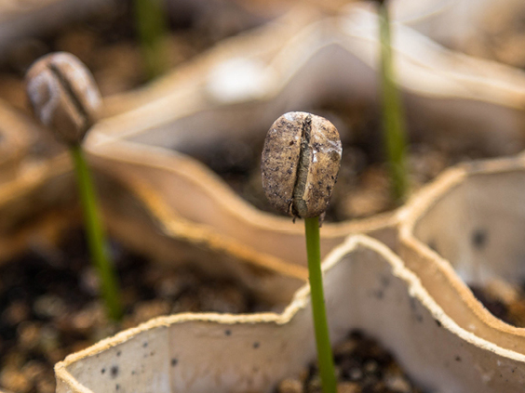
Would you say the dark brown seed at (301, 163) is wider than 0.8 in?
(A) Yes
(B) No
(B) No
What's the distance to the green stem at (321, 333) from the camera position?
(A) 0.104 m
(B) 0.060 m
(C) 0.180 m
(C) 0.180 m
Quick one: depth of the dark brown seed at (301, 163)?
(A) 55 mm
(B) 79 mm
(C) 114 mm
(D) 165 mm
(D) 165 mm
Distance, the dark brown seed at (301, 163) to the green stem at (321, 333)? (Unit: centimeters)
2.3 cm
